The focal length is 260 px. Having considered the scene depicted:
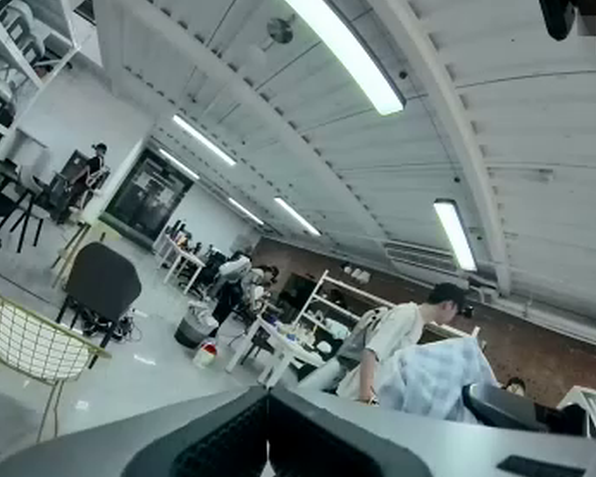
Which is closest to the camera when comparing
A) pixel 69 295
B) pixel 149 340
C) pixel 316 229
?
pixel 69 295

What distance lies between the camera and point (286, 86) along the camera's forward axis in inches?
102.11

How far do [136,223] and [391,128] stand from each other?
4637mm

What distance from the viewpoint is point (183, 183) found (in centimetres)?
486.5

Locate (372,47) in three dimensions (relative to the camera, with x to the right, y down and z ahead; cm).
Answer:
(57.9, -142.1, 170.7)

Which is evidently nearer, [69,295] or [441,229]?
[69,295]

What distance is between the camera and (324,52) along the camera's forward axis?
1967 mm

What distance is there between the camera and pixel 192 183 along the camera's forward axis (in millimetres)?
4757

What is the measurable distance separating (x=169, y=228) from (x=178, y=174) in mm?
1089

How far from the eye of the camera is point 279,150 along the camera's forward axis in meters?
3.890

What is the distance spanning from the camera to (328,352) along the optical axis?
2650mm

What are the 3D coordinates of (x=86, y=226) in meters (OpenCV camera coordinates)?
(-2.060, -0.158, 2.080)

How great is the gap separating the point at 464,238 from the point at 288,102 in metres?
2.387

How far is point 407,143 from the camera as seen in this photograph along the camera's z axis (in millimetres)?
2424

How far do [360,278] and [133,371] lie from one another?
12.720ft

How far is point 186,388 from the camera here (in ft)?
6.176

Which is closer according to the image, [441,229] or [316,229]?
[441,229]

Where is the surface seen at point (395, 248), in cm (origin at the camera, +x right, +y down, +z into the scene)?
(166.0, 16.1, 434.8)

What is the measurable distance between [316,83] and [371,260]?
344.1cm

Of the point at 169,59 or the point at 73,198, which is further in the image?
the point at 73,198

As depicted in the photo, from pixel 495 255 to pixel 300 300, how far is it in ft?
10.497

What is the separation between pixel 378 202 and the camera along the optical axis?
146.65 inches

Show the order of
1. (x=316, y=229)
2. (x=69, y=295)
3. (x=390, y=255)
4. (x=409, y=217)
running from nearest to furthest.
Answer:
(x=69, y=295)
(x=409, y=217)
(x=390, y=255)
(x=316, y=229)
